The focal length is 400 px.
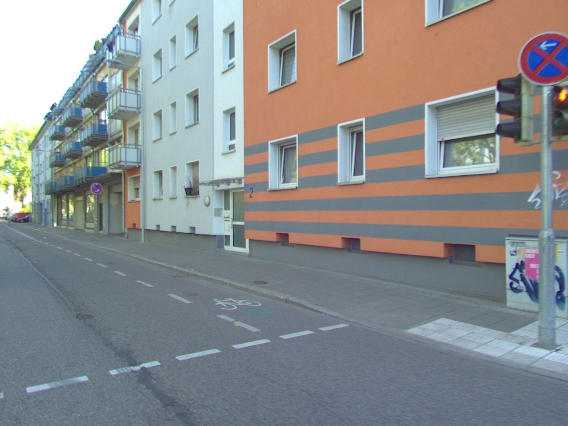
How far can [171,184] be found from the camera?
57.2 ft

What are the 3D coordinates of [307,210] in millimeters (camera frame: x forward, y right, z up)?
(10339, 572, 57)

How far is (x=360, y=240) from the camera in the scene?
9450 millimetres

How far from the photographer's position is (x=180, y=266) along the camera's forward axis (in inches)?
460

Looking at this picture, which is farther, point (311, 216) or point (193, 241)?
point (193, 241)

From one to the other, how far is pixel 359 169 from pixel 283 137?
248 cm

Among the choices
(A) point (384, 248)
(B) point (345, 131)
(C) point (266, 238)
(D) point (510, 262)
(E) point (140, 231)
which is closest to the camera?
(D) point (510, 262)

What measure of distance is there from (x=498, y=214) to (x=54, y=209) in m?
48.5

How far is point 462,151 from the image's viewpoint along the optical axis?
7.69 metres

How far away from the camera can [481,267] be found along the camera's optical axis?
23.4ft

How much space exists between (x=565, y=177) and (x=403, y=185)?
2.64 m

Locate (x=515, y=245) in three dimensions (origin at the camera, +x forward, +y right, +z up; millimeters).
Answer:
(6363, 3486, -477)

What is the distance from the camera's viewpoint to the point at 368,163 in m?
9.85

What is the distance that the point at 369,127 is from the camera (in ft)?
28.7

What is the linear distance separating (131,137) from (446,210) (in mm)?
19303

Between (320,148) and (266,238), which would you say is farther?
(266,238)

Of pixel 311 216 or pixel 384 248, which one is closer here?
pixel 384 248

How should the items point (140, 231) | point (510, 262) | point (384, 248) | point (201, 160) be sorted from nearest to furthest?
point (510, 262)
point (384, 248)
point (201, 160)
point (140, 231)

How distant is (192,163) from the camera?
51.7 feet

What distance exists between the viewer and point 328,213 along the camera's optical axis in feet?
31.9

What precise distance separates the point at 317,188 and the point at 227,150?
199 inches

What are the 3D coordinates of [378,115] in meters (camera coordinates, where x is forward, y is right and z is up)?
(8.55, 1.96, 1.98)

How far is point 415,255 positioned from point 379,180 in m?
1.65
